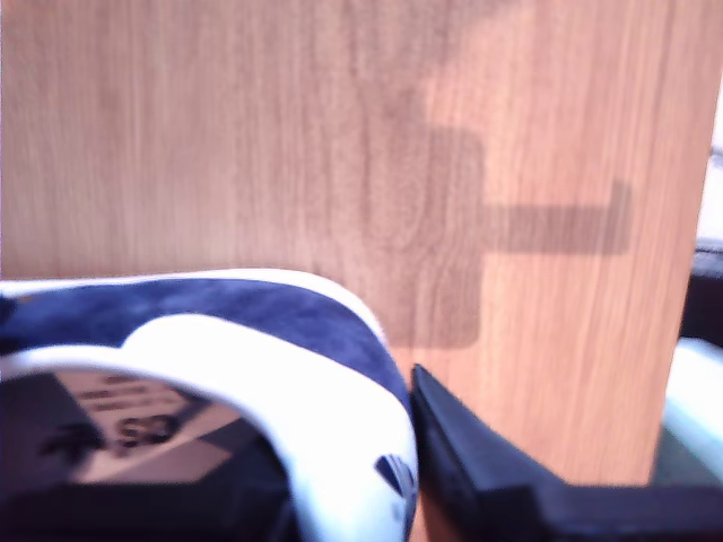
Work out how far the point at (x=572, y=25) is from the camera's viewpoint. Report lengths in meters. Looks like 0.149 meters.
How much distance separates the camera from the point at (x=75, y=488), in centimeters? Around 5.7 centimeters.
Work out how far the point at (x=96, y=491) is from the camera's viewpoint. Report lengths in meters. The depth is 0.057 meters.
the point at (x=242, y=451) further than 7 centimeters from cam Yep.
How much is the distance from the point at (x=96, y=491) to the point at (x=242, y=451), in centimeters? 3.3 centimeters
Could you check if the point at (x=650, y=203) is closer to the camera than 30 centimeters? Yep.
